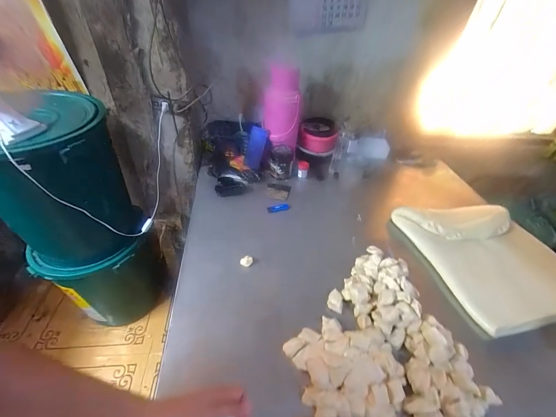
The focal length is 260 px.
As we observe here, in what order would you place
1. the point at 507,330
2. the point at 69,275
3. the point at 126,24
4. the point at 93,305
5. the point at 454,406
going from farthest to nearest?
the point at 93,305, the point at 69,275, the point at 126,24, the point at 507,330, the point at 454,406

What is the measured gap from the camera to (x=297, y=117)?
1024 mm

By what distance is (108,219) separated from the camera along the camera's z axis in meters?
0.958

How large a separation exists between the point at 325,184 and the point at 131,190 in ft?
2.752

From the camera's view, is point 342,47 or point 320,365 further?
point 342,47

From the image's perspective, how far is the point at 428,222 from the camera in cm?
83.8

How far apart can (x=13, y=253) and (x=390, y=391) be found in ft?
6.821

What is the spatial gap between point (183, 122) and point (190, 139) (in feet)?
0.241

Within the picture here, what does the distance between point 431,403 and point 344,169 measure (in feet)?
2.628

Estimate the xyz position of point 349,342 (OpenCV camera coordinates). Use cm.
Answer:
(15.7, 29.4, 56.1)

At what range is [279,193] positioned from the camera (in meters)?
0.991

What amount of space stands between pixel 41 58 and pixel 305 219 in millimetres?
1224

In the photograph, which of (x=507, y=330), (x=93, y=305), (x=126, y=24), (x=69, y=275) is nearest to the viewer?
(x=507, y=330)

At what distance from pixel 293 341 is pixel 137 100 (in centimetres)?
90.9

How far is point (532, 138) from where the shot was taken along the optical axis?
134.3 centimetres

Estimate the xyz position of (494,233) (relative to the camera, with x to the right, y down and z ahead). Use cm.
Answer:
(70.8, 8.3, 83.6)

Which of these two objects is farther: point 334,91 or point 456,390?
point 334,91

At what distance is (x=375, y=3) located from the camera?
0.863 metres

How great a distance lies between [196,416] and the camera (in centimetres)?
35.9

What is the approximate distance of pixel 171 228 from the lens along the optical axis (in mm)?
1278

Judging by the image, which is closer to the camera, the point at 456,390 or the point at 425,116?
the point at 456,390

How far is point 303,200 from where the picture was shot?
97.6 cm

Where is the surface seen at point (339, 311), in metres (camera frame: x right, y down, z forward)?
(0.157, 0.261, 0.650)
